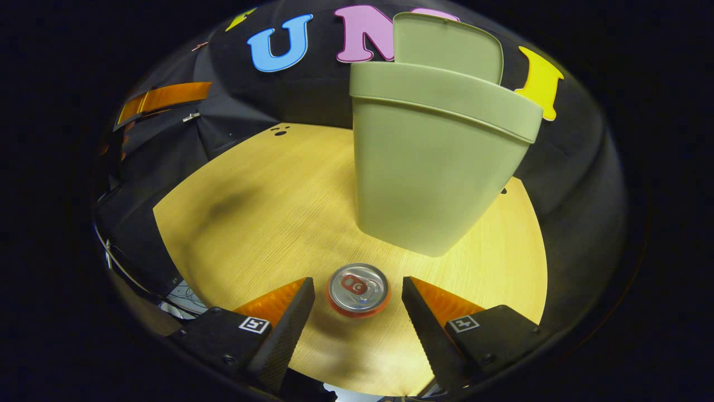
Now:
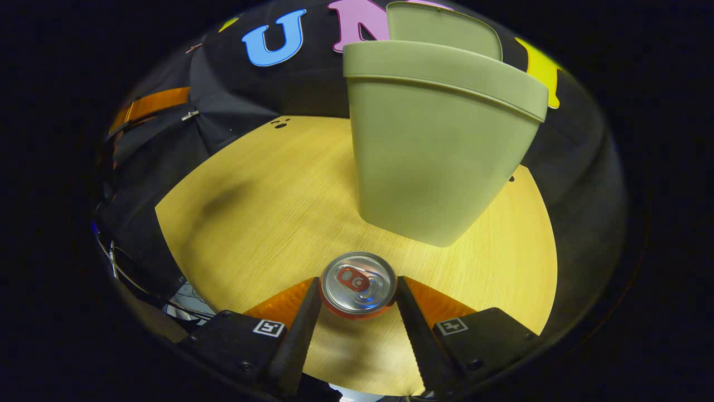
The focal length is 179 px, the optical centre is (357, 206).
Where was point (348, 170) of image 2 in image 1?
[347, 181]
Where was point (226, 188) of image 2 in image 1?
[227, 193]
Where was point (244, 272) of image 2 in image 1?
[245, 277]
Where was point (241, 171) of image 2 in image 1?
[241, 177]
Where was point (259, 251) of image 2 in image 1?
[260, 257]
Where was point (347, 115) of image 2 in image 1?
[347, 127]
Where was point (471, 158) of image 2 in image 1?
[463, 177]
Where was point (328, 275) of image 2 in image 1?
[333, 281]
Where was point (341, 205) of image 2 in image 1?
[340, 215]
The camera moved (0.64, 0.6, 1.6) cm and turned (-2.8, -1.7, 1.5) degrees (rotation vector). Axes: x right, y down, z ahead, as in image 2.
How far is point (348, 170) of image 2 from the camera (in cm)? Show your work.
Match in image 1: (347, 181)
Lens distortion: small
Corrected for the turn = (347, 181) rotated by (2.8, 1.7, -1.5) degrees = (351, 172)
Shift in x = 351 - 348 = 3 px, too small to triangulate
Estimated depth: about 37.8 cm
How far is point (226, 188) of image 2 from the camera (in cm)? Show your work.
Match in image 1: (227, 193)
Lens distortion: too large to triangulate
Estimated depth: about 36.1 cm
